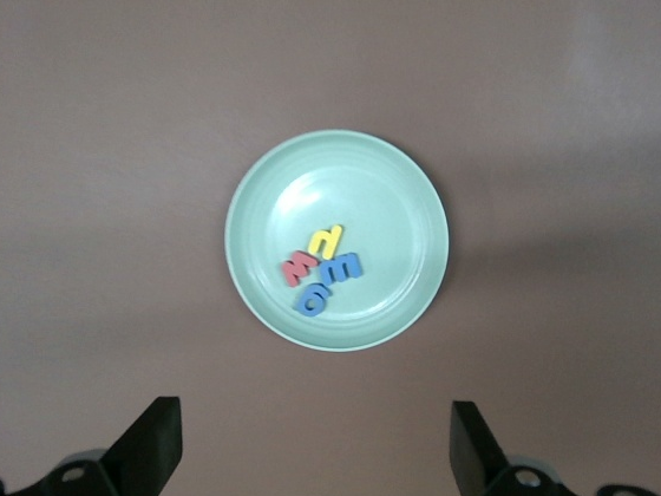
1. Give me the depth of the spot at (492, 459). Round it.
Judging by eye, the spot at (492, 459) is 11 cm from the camera.
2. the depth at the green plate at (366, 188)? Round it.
The distance between the lens and the green plate at (366, 188) is 42 cm.
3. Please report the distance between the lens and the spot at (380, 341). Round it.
The camera sees the spot at (380, 341) at a depth of 42 cm.
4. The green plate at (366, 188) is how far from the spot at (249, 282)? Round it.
The vector from the spot at (249, 282) to the green plate at (366, 188) has a length of 14 cm.
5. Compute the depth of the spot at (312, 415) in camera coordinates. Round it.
From the lens, the spot at (312, 415) is about 47 cm away.
